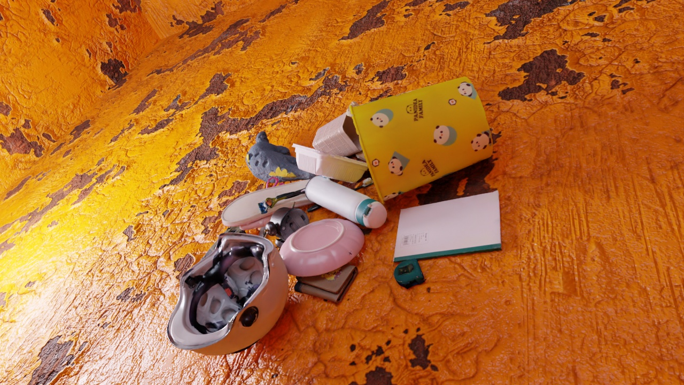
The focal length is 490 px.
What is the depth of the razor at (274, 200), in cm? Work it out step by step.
Edge pixels: (260, 211), (303, 188)
Physical size across the line of sight ≈ 12.0 cm
Size in the image = sqrt((303 - 260)^2 + (211 - 188)^2) = 49 px
Distance from the camera = focal length * physical size / size in the image = 490 * 12.0 / 49 = 120.0 cm
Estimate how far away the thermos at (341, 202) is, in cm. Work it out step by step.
Edge pixels: (307, 183), (385, 221)
Physical size across the line of sight ≈ 19.6 cm
Size in the image = sqrt((385 - 307)^2 + (221 - 183)^2) = 87 px
Distance from the camera = focal length * physical size / size in the image = 490 * 19.6 / 87 = 110.4 cm
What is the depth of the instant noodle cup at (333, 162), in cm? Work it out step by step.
Edge pixels: (292, 146), (368, 166)
Physical size across the line of sight ≈ 19.1 cm
Size in the image = sqrt((368 - 292)^2 + (166 - 146)^2) = 79 px
Distance from the camera = focal length * physical size / size in the image = 490 * 19.1 / 79 = 118.5 cm
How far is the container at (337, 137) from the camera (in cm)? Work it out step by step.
Edge pixels: (312, 146), (356, 131)
Physical size across the line of sight ≈ 12.4 cm
Size in the image = sqrt((356 - 312)^2 + (146 - 131)^2) = 46 px
Distance from the camera = focal length * physical size / size in the image = 490 * 12.4 / 46 = 132.1 cm
